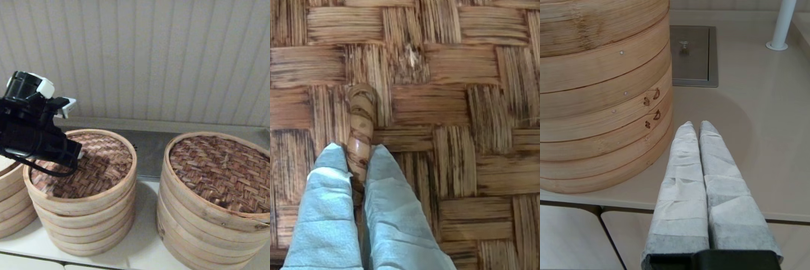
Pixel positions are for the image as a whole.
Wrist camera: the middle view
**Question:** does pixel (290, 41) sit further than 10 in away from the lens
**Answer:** Nope

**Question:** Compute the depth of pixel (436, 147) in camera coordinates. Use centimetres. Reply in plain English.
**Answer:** The z-distance from the camera to pixel (436, 147) is 14.1 cm.

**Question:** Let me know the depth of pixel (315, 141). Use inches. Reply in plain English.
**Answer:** Pixel (315, 141) has a depth from the camera of 5.2 in.

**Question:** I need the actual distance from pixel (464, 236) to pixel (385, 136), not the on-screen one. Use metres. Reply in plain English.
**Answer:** A string stretched from pixel (464, 236) to pixel (385, 136) would measure 0.040 m.

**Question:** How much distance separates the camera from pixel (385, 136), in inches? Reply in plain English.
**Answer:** Pixel (385, 136) sits 5.4 in from the camera.

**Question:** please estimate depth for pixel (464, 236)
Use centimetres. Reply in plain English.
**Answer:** The camera is separated from pixel (464, 236) by 13.9 cm.

